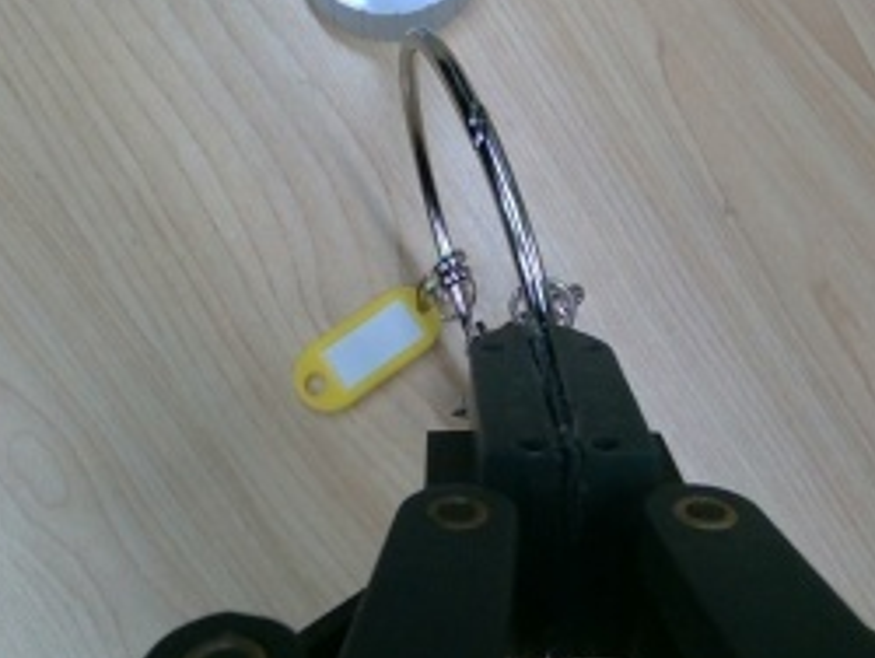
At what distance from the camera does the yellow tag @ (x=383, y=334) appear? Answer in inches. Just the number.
8.9
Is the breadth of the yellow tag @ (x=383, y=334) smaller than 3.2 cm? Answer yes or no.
yes
